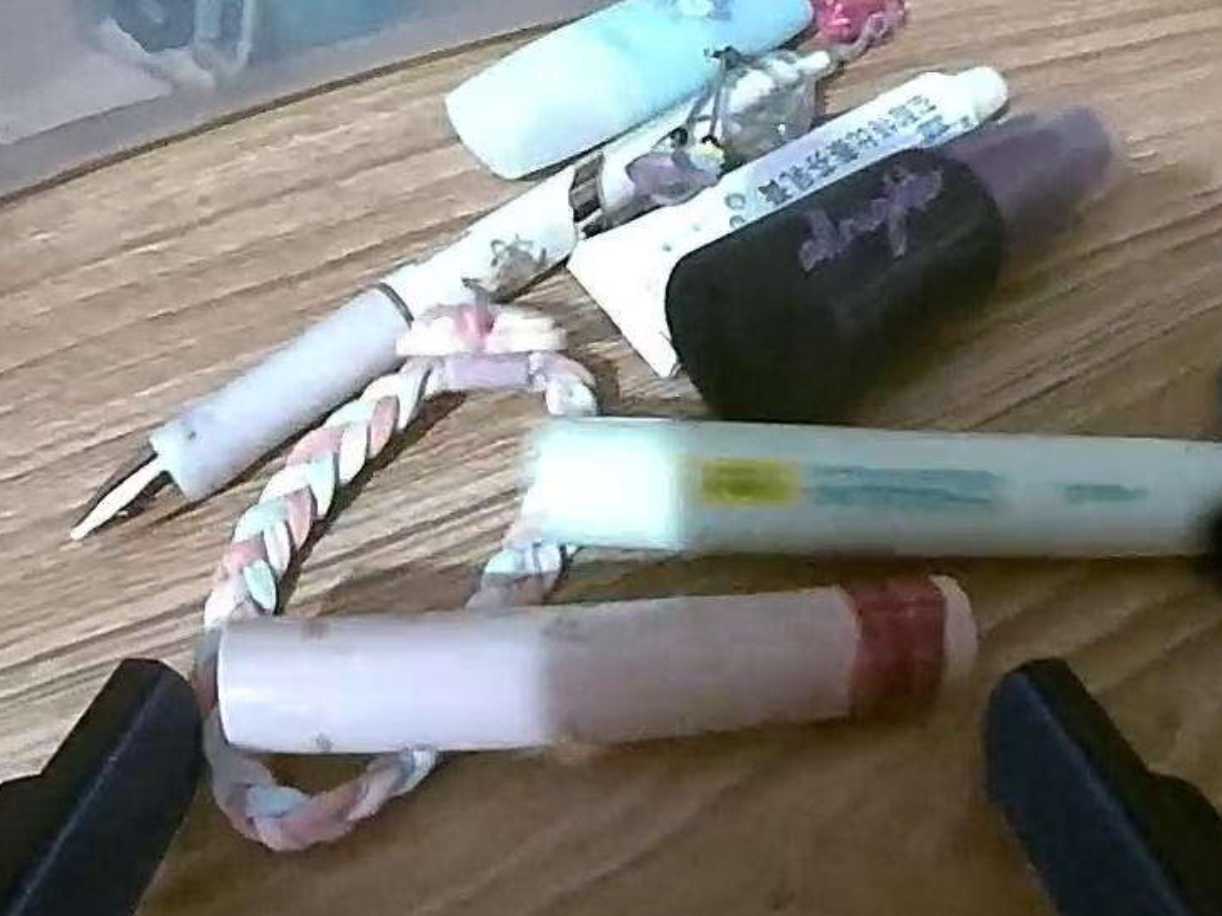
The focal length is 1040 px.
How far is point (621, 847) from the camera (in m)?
0.11
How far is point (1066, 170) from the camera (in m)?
0.15
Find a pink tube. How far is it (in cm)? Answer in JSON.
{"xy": [347, 684], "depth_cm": 10.3}
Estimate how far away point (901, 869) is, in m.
0.11
